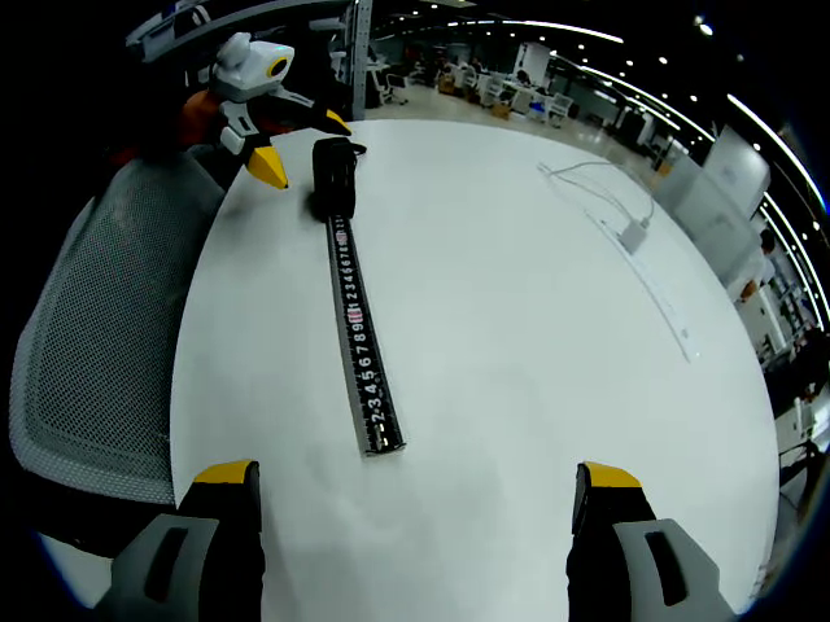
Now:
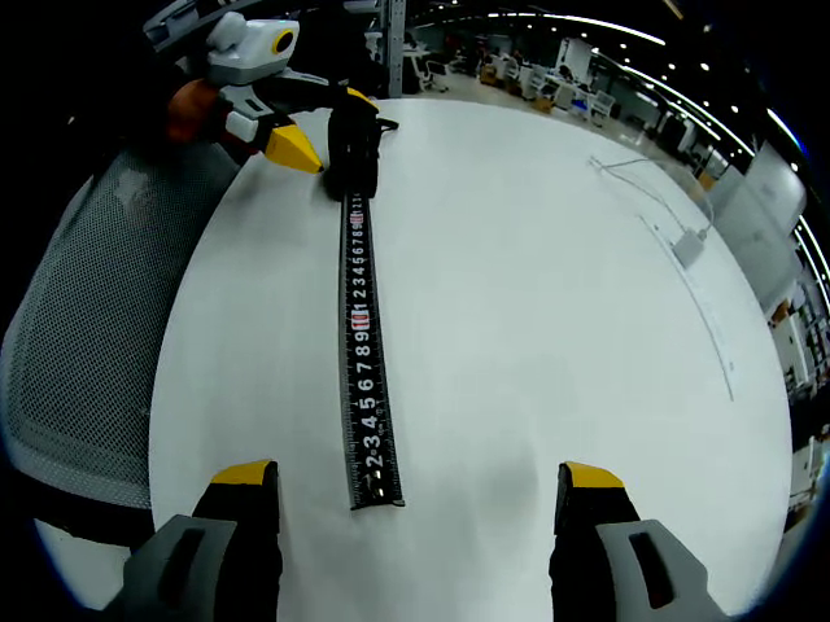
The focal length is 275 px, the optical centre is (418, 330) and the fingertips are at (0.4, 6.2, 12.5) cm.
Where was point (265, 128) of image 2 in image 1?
[249, 147]
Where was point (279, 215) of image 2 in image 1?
[271, 232]
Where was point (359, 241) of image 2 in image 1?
[346, 255]
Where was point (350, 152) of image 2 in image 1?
[333, 181]
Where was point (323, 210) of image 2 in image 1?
[310, 230]
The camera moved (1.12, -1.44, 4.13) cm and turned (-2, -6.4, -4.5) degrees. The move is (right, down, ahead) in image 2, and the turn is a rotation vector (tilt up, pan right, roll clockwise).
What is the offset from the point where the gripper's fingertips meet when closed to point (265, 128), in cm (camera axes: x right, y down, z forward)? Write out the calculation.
Match in image 1: (249, 147)
Lens distortion: too large to triangulate
Estimated depth ≈ 13.3 cm
Right of the camera ≈ -10.9 cm
Down from the camera ≈ -14.4 cm
From the fingertips = (right, down, depth) − fingertips = (-10.9, -14.4, 13.3) − (0.4, 6.2, 12.5) = (-11.3, -20.6, 0.8) cm
Between the fingers? no
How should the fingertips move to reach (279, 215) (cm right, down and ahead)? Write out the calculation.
Match in image 1: (271, 232)
Lens distortion: large, but it mostly cancels out here
Corrected for the turn = (271, 232) rotated by (2, 6.4, 4.5) degrees = (315, 217)
Disparity in x = 315 − 279 = 36 px
Pixels from centre = 315 − 418 = -103 px
Depth = (focal length × move right − pixels from centre × move ahead) / disparity = (275 × 1.12 − (-103) × 4.13) / 36 = (308 − (-425.39)) / 36 = 733.39 / 36 = 20.4 cm
Right of the camera ≈ -12.2 cm
Down from the camera ≈ -10.1 cm
From the fingertips = (right, down, depth) − fingertips = (-12.2, -10.1, 20.4) − (0.4, 6.2, 12.5) = (-12.6, -16.3, 7.9) cm
Between the fingers? no
